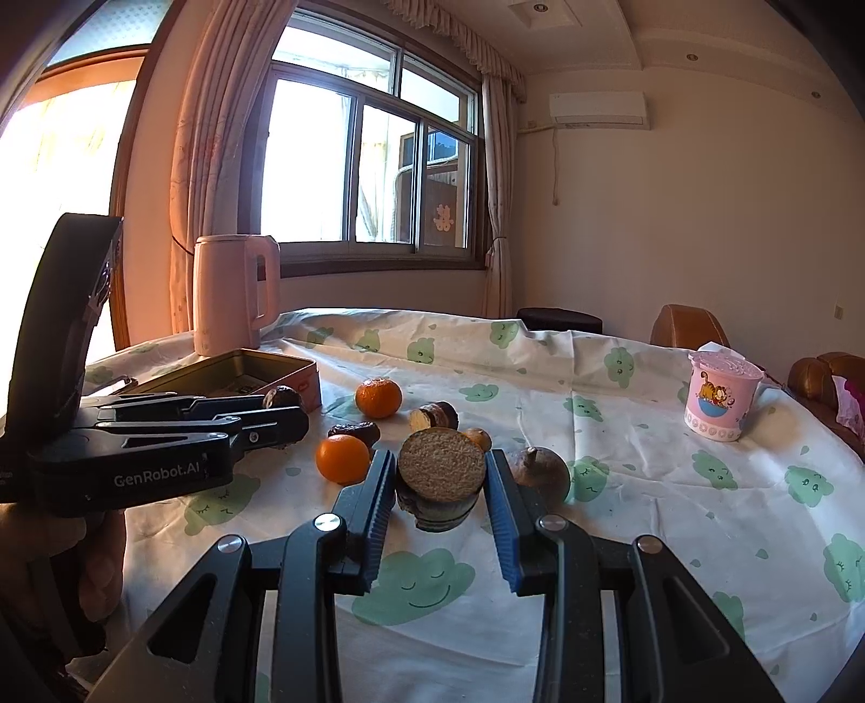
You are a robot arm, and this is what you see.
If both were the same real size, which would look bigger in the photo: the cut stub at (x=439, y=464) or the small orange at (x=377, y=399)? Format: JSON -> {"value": "the cut stub"}
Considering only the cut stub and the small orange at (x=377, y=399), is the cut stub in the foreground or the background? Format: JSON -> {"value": "the foreground"}
